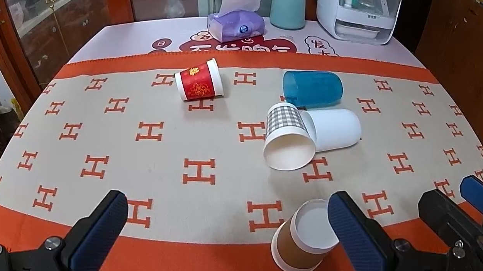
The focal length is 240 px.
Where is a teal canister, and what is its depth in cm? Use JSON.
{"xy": [287, 15], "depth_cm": 64.5}
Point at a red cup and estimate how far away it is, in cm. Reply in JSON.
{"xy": [197, 83], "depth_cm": 40.8}
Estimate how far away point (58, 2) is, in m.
0.715
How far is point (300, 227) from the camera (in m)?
0.199
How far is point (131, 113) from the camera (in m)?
0.423
